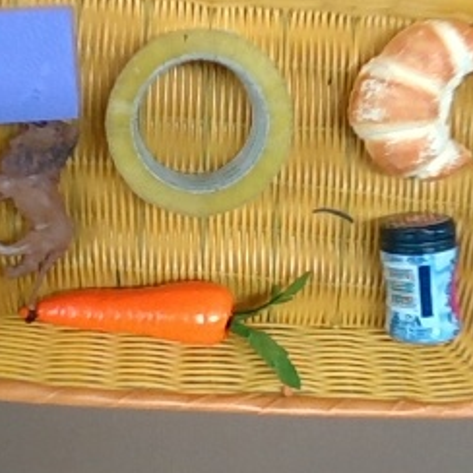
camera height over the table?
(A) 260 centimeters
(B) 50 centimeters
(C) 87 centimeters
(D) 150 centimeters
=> B
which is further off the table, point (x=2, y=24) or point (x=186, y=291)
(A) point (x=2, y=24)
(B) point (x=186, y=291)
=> A
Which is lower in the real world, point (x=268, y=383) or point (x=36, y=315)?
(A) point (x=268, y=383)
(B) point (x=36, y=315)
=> B
